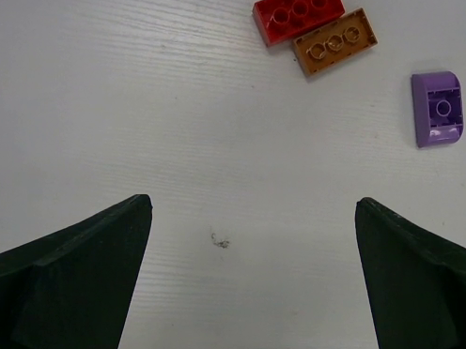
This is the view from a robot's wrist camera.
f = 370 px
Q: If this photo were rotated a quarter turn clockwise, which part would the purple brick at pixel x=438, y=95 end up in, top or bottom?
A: Bottom.
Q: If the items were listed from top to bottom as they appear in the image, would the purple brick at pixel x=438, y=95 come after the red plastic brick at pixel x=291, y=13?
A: Yes.
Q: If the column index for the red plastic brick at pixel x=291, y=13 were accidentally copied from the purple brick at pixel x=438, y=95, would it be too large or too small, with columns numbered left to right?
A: Too large.
